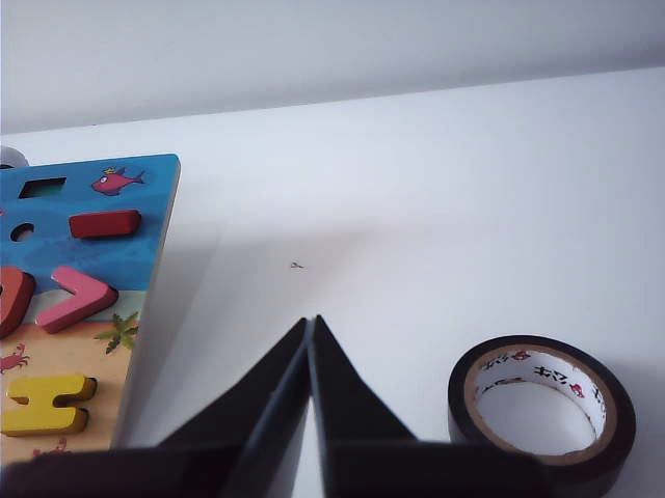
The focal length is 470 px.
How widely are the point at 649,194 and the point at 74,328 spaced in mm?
351

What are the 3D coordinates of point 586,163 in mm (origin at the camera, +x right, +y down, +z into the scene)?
(186, -63, 357)

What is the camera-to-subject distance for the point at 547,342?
19.6cm

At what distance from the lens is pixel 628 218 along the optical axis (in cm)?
29.7

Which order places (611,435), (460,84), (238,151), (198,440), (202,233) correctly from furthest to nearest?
(460,84) → (238,151) → (202,233) → (611,435) → (198,440)

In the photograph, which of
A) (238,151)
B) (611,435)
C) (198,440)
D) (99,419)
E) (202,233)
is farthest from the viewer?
(238,151)

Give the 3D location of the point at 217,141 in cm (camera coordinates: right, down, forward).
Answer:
(-12.0, -10.5, 47.0)

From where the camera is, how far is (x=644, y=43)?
489 mm

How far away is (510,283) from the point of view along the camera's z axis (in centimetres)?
26.0

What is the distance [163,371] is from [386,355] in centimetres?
11.0

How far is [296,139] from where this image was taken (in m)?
0.453

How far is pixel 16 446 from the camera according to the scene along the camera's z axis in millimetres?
192

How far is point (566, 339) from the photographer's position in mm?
225

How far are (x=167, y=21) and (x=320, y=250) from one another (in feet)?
1.158

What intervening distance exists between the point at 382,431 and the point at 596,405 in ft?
0.497

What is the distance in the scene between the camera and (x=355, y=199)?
350 millimetres

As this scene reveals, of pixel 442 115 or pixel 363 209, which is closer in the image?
pixel 363 209

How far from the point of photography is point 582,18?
47.8 centimetres

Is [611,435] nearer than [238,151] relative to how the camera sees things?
Yes

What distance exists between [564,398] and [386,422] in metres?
0.162

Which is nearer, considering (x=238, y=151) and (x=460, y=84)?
(x=238, y=151)

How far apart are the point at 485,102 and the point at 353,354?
346 millimetres

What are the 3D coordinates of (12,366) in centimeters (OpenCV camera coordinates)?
(-14.6, 5.4, 21.3)
